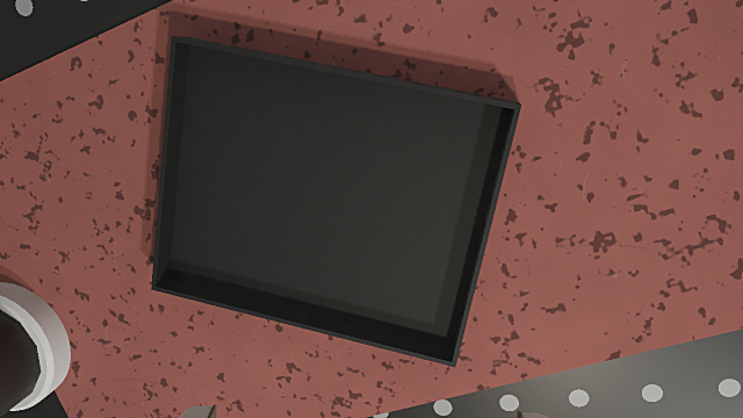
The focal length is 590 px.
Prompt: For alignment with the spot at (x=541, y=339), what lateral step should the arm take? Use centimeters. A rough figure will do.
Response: Right by 10 centimeters.

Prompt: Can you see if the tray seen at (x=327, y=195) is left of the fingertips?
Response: Yep.

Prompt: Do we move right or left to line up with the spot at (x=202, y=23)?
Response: Left.

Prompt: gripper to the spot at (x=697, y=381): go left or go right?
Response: Right.

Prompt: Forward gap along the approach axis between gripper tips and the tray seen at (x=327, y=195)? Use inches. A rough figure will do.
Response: Around 9 inches.

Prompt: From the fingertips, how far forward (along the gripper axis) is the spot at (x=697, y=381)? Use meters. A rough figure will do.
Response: Around 0.19 meters.

